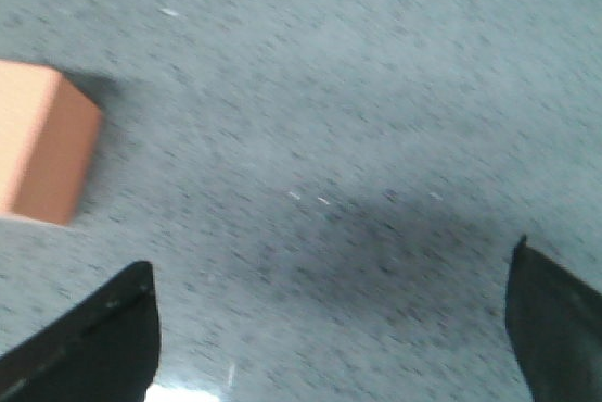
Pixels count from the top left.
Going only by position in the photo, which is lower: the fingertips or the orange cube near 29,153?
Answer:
The fingertips.
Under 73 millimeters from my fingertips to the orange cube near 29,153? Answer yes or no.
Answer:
No.
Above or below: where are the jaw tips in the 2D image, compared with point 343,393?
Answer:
Above.
